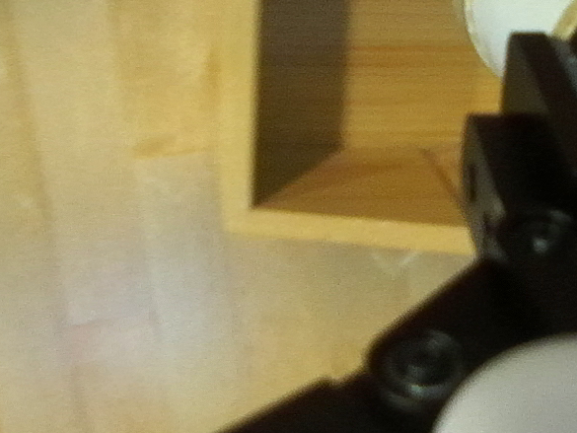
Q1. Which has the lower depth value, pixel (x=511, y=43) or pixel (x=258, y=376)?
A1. pixel (x=511, y=43)

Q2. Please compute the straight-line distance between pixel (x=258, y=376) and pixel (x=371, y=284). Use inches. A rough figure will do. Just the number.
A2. 2

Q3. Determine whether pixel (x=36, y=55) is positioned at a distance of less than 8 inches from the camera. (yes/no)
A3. No.

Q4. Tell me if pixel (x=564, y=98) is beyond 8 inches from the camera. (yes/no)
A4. No.

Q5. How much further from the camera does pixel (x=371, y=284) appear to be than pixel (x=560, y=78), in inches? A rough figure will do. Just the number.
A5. 8

